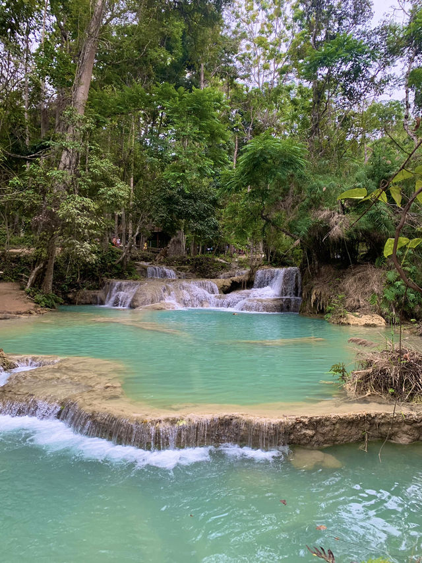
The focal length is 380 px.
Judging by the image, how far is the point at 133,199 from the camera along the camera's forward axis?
57.4 feet

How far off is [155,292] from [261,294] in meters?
4.61

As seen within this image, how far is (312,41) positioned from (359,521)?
20616 millimetres

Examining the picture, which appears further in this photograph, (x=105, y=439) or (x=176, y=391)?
(x=176, y=391)

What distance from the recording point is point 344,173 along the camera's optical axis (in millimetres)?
12867

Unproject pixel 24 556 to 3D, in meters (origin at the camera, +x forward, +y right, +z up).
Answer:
(2.42, -1.17, -1.73)

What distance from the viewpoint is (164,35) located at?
58.7 feet

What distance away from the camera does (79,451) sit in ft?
12.2

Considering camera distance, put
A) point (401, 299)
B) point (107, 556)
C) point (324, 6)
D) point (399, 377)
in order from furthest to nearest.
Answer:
1. point (324, 6)
2. point (401, 299)
3. point (399, 377)
4. point (107, 556)

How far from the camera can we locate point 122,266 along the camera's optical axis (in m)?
19.8

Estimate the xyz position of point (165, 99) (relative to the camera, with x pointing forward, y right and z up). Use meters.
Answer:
(14.82, -1.77, 6.99)

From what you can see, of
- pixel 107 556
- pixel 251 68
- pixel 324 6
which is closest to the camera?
pixel 107 556

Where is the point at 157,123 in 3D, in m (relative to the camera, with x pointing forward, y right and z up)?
(21.86, -3.02, 8.96)

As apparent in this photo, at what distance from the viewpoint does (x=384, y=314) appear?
37.2 ft

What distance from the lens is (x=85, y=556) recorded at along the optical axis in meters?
2.42

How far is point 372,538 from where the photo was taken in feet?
8.32

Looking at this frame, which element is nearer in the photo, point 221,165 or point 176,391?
point 176,391

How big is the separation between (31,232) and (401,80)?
17149 millimetres

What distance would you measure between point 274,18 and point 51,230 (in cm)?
1739

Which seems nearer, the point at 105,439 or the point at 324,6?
the point at 105,439

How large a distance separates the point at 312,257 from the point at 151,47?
11.5 meters

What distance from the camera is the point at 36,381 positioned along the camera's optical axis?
5.16 m

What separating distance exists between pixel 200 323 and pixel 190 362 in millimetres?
5130
